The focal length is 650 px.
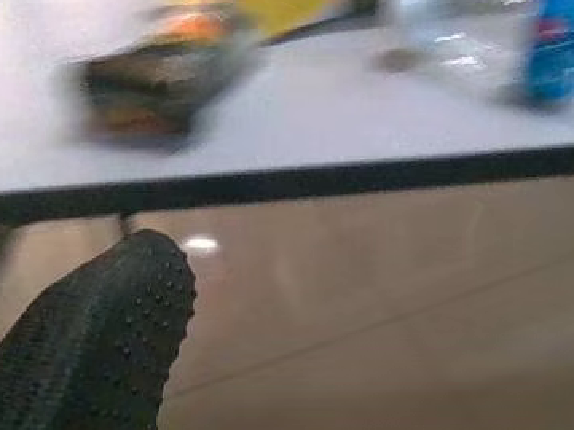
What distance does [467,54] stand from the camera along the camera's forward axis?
12.42 inches

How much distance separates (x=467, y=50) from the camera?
32.0 centimetres

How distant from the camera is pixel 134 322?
8.0cm

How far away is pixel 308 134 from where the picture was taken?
0.268m

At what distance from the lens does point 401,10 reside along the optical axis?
296 millimetres

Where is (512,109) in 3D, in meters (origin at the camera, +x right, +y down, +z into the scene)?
(0.097, -0.046, 0.271)

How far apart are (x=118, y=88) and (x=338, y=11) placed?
15.0cm

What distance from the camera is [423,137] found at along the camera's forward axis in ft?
0.850

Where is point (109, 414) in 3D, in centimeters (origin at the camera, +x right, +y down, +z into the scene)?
(-1.9, 2.2, 7.2)

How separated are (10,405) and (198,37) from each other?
0.219 m

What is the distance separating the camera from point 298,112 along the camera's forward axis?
0.283 m

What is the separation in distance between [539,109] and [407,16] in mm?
75

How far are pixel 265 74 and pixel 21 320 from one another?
25.2 centimetres

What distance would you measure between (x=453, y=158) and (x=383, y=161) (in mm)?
28

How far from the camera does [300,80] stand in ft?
1.005

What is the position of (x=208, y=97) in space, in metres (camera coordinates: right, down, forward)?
(-0.032, -0.049, 0.274)

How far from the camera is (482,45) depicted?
32.2cm

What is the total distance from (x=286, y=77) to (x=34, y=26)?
0.171 m
